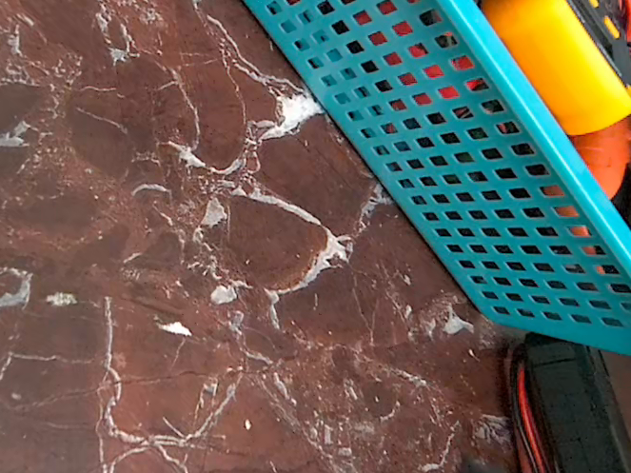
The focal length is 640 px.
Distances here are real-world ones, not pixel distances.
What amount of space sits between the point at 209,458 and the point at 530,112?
0.167 m

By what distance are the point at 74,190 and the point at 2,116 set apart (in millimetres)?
37

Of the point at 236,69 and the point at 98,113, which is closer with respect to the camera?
the point at 98,113

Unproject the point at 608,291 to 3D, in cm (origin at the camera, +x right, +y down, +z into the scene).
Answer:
(11.7, 1.8, 32.0)

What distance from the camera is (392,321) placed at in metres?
0.346

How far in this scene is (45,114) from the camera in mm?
221

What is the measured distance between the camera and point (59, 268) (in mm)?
218

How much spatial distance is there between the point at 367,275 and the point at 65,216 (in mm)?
164

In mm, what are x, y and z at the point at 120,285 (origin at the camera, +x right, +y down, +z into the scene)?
(-74, 17, 235)

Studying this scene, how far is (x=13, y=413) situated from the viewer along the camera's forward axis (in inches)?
7.86

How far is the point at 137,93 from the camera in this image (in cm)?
25.3

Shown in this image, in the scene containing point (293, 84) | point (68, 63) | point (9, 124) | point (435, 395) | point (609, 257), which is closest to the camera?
point (9, 124)

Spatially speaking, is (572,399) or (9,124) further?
(572,399)

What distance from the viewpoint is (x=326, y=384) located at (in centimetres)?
30.5

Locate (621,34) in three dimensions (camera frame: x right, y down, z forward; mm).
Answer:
(134, -90, 332)

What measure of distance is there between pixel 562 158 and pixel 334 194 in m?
0.105

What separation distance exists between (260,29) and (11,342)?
18.6cm

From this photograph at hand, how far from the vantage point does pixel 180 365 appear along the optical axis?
9.85 inches

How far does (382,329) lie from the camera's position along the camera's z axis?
339mm

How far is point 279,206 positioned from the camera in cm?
30.2

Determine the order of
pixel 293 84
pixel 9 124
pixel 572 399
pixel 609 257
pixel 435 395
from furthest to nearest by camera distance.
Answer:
pixel 572 399
pixel 435 395
pixel 293 84
pixel 609 257
pixel 9 124

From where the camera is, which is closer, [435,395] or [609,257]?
[609,257]

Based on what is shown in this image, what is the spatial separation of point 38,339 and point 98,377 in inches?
1.03
